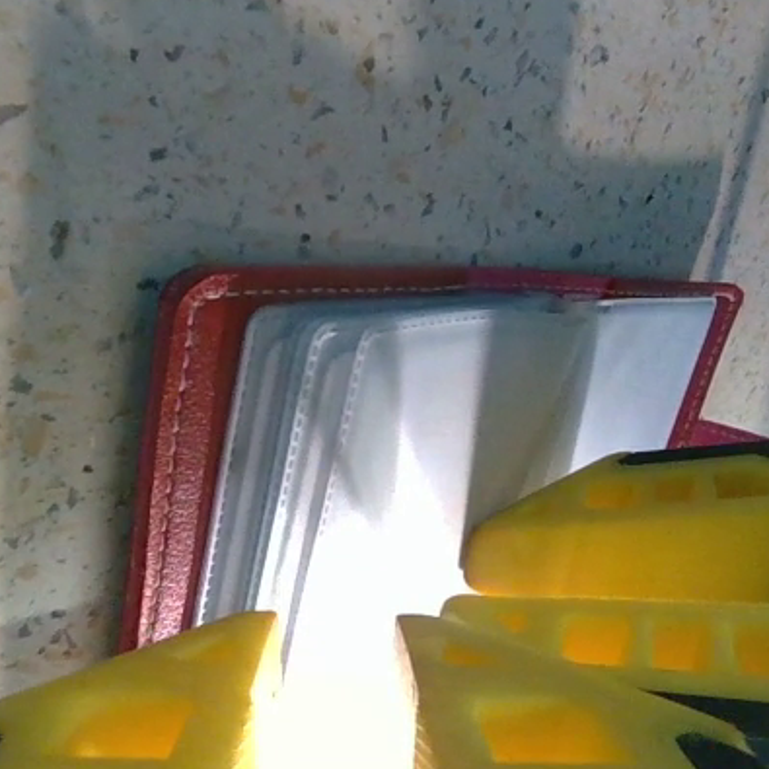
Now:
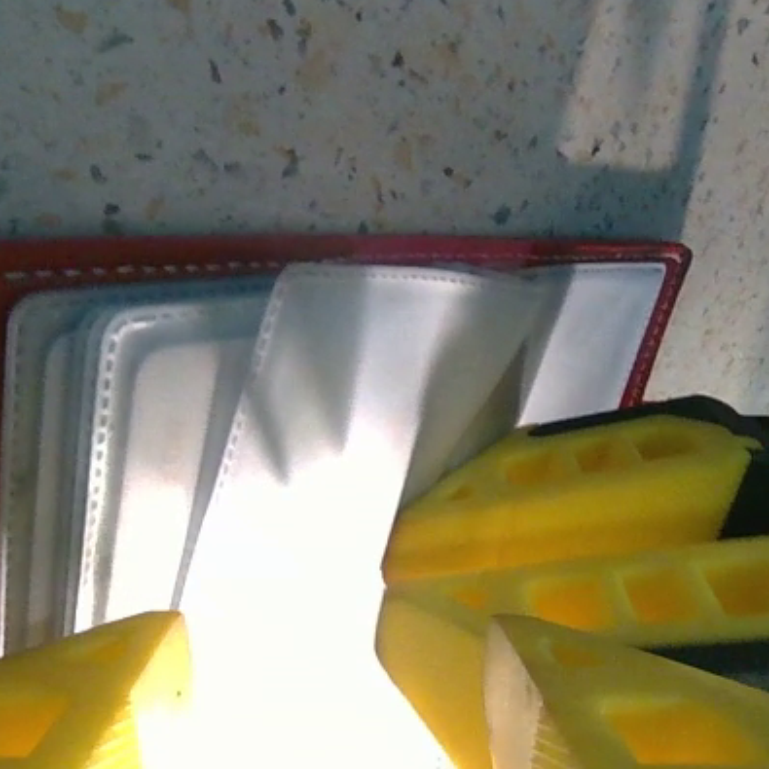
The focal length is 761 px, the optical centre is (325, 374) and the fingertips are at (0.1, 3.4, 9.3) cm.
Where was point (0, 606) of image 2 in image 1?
[208, 560]
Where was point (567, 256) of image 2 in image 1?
[638, 291]
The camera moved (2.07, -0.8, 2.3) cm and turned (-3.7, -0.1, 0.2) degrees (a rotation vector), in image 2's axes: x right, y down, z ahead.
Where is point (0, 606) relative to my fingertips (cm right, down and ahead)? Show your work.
Same point in image 1: (208, 560)
Lens distortion: small
Corrected for the turn = (208, 560) rotated by (3.7, 0.1, -0.2) degrees = (211, 509)
Shift in x = 211 - 0 = 211 px
Pixels from centre = 211 - 325 = -114 px
Depth = (focal length * move right - pixels from centre * move ahead) / shift = (761 * 2.07 - (-114) * 2.3) / 211 = (1575.27 - (-262.2)) / 211 = 1837.47 / 211 = 8.7 cm
Right of the camera = (x - centre x) * depth / focal length = (0 - 325) * 8.7 / 761 = -3.7 cm
Down from the camera = (y - centre y) * depth / focal length = (606 - 374) * 8.7 / 761 = 2.7 cm
Offset = (right, down, depth) - fingertips = (-3.7, 2.7, 8.7) - (0.1, 3.4, 9.3) = (-3.8, -0.7, -0.6) cm
Between the fingers? maybe
